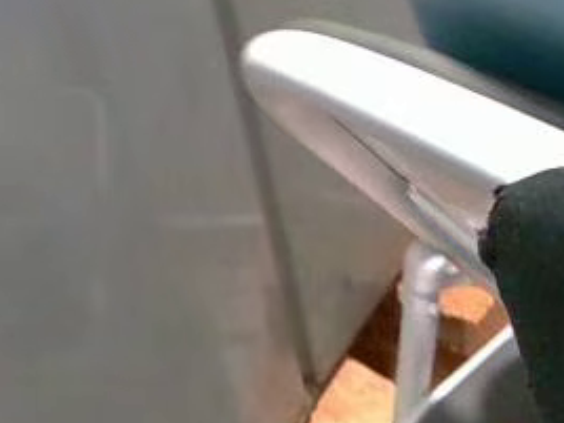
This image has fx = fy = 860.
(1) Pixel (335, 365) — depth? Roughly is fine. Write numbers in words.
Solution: Thirty-two inches.
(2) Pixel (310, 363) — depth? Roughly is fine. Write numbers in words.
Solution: Thirty inches.
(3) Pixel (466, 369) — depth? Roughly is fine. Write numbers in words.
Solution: Twenty-two inches.
